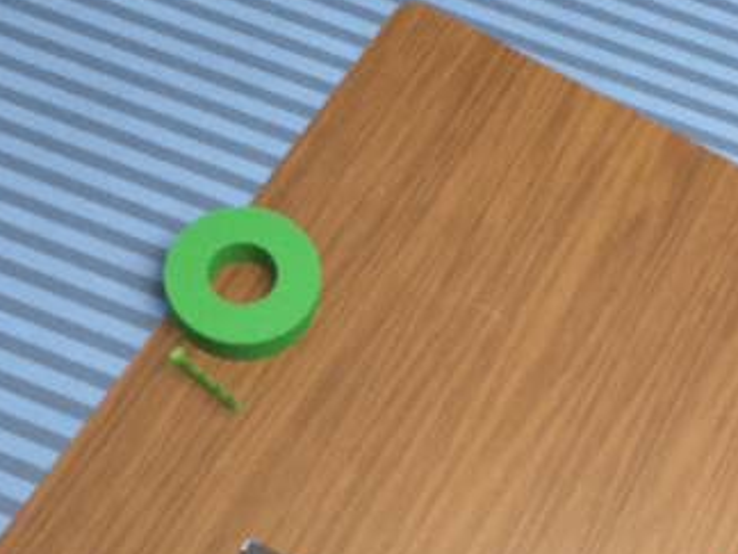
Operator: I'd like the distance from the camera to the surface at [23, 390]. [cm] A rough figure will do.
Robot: It's about 60 cm away.
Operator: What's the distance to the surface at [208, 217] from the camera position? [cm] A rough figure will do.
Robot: About 63 cm.
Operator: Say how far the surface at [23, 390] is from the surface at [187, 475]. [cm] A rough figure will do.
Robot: It comes to 8 cm.
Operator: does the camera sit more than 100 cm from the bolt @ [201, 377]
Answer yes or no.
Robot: No
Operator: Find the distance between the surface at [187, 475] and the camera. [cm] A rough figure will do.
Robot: It's 59 cm away.
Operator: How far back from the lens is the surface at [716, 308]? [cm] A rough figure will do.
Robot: Roughly 65 cm from the viewpoint.
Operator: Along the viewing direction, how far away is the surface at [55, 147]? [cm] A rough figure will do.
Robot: 66 cm or so.
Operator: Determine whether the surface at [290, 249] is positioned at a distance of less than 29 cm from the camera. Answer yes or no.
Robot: No
